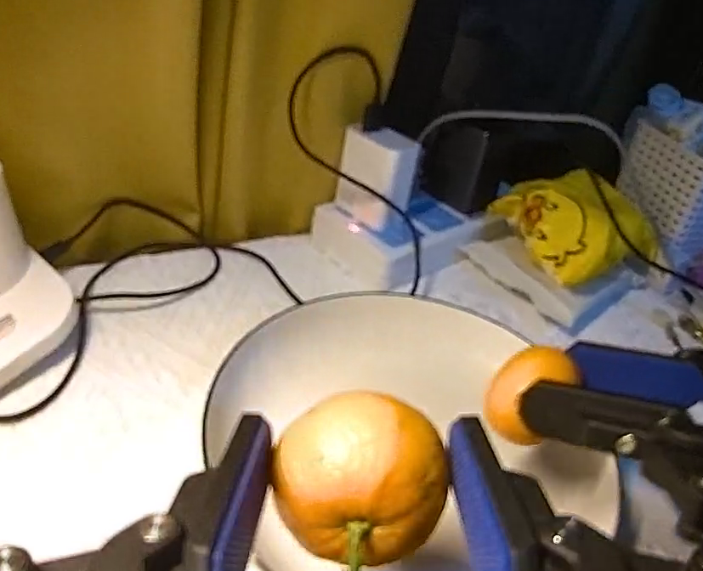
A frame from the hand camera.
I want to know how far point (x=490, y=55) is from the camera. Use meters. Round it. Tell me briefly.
Close to 0.48 m.

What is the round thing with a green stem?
It is an orange.

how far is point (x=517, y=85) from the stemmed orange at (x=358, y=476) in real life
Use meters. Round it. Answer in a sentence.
The distance is about 0.53 m.

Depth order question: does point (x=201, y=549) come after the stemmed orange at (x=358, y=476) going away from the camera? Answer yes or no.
No.

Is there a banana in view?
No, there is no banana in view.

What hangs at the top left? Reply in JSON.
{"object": "curtain"}

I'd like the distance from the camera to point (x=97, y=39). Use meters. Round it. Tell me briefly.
0.21 m, roughly.

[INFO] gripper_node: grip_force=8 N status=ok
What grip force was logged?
The logged grip force was 8 N.

